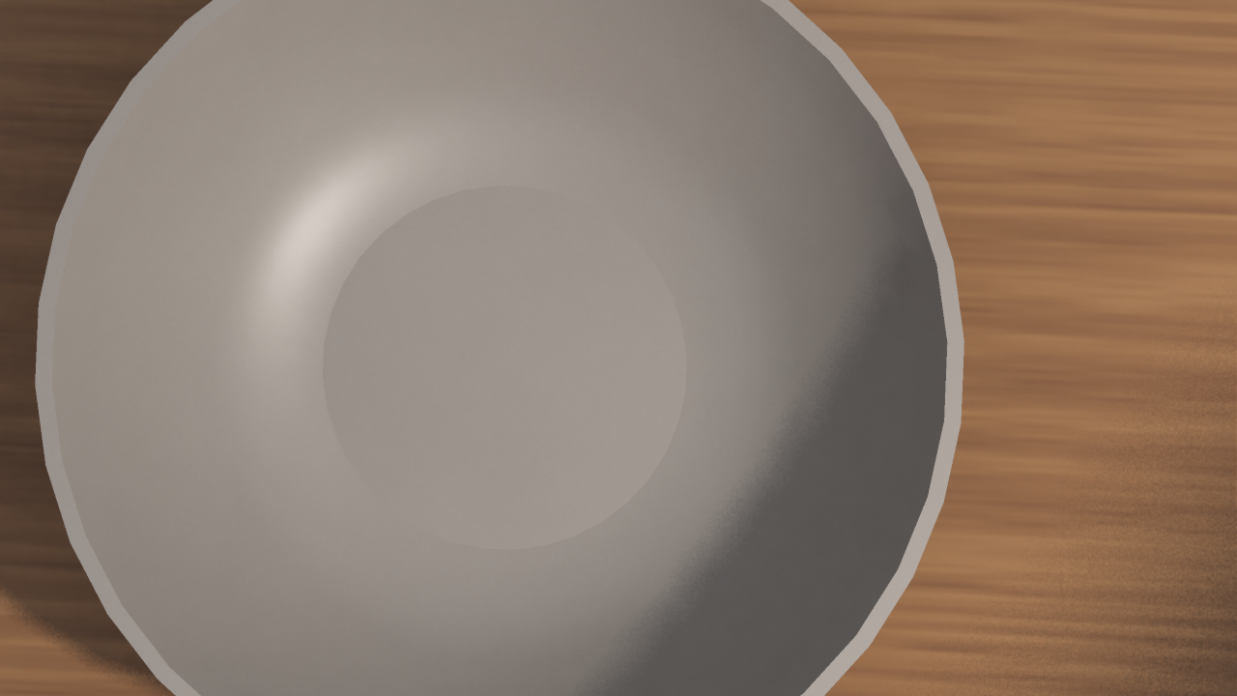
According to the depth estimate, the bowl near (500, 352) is 94.7 cm from the camera.
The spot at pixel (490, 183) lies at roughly 94.8 cm from the camera.
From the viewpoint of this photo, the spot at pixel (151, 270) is 92.5 cm away.
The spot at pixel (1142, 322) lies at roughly 95.2 cm from the camera.
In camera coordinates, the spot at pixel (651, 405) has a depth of 94.7 cm.
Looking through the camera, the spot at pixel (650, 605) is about 93.9 cm away.
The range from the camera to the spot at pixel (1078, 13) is 95.3 cm.
